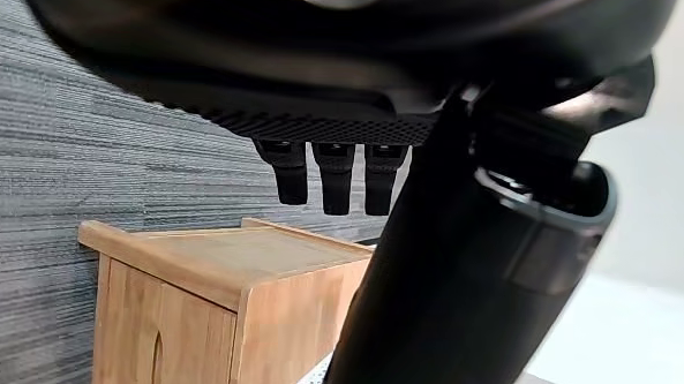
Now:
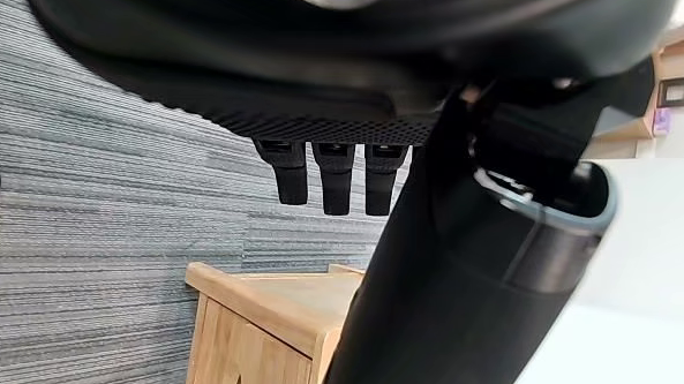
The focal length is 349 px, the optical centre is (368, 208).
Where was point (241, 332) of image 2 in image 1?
[156, 292]
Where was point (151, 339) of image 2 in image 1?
[46, 304]
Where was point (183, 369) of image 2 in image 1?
[88, 331]
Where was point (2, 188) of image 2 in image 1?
out of view
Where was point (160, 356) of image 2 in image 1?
[59, 320]
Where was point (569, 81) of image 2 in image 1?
on the gripper
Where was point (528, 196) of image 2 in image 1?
on the gripper
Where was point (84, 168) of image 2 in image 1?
out of view
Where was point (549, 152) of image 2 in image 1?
on the gripper
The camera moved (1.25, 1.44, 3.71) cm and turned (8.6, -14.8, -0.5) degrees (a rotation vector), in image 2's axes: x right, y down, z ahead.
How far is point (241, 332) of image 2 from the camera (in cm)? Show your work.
In image 1: (156, 292)
Lens distortion: small
With the camera's turn undone = (156, 292) rotated by (-8.6, 14.8, 0.5) degrees = (258, 336)
Shift in x = 258 - 241 = 17 px
Pixels from centre = 258 - 368 = -110 px
Depth = (focal length × move right - pixels from centre × move ahead) / shift = (349 × 1.25 - (-110) × 3.71) / 17 = (436.25 - (-408.1)) / 17 = 844.35 / 17 = 49.7 cm
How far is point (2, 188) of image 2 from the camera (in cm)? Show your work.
In image 1: out of view, so can't triangulate
Estimated depth ≈ 47.0 cm
